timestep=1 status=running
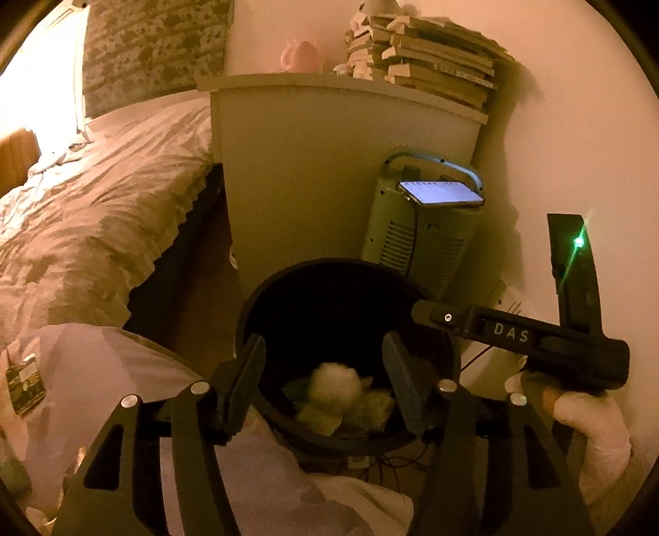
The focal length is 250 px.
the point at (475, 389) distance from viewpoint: 49.7 cm
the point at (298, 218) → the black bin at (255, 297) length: 29.6 cm
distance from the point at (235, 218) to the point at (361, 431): 50.9 cm
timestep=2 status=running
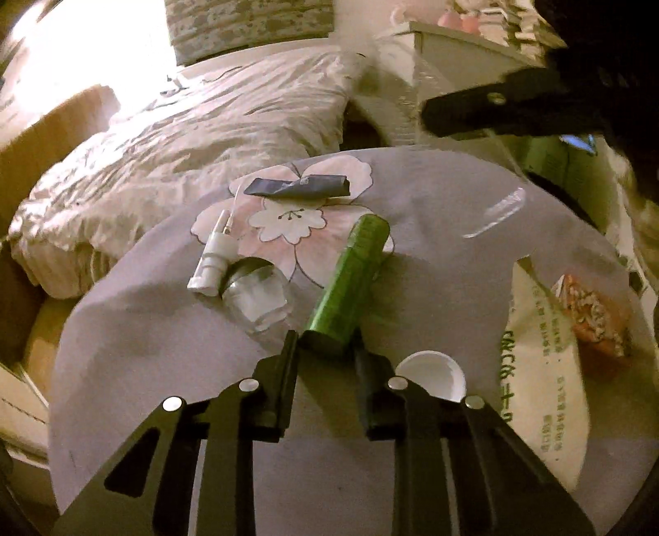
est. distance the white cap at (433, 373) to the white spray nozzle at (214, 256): 14.5 cm
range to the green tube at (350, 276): 12.3 cm
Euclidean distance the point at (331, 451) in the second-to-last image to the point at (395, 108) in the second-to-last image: 54.7 cm
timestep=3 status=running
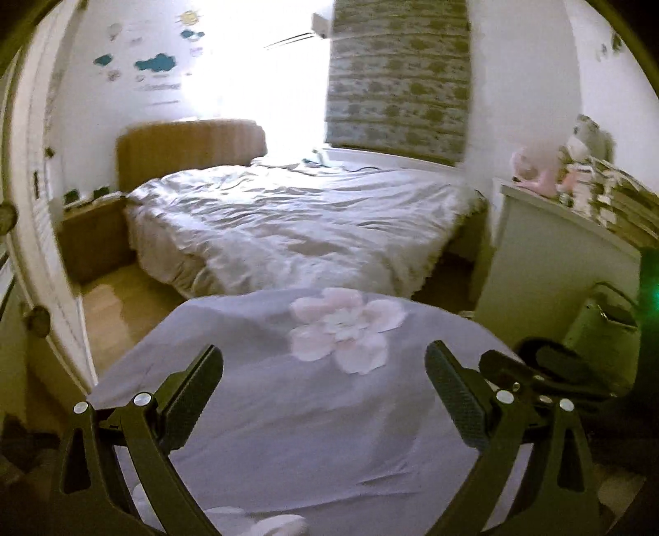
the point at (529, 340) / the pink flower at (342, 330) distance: 41.4 cm
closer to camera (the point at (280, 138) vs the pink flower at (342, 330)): the pink flower at (342, 330)
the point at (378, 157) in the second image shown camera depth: 23.1 cm
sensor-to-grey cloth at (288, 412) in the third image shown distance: 22.2 cm
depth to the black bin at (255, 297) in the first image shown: 31.2 cm
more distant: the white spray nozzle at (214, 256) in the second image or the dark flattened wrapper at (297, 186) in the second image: the dark flattened wrapper
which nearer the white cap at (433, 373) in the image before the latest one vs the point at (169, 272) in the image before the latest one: the white cap at (433, 373) in the image before the latest one
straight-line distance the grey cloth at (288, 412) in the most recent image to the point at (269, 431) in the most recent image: 2.8 cm
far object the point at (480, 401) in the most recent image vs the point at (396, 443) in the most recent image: the point at (396, 443) in the most recent image
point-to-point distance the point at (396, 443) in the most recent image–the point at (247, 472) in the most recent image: 13.8 cm
